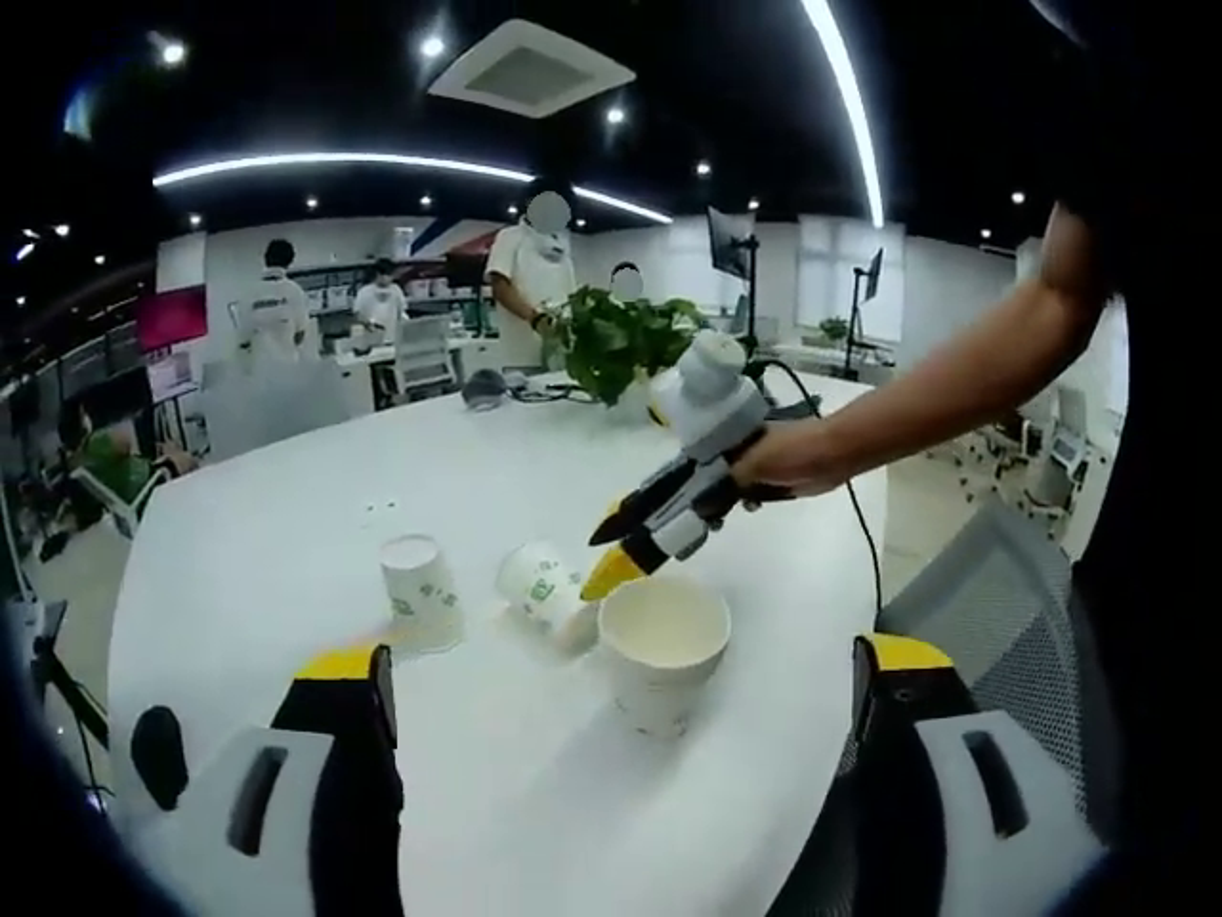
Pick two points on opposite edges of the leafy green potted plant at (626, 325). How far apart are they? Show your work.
True size ≈ 27.9 cm
Edges: (563, 368), (665, 300)
Size in pixels = √((665 − 563)² + (368 − 300)²) = 123 px
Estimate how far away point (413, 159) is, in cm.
263.4
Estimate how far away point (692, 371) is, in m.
0.255
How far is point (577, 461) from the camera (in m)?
0.700
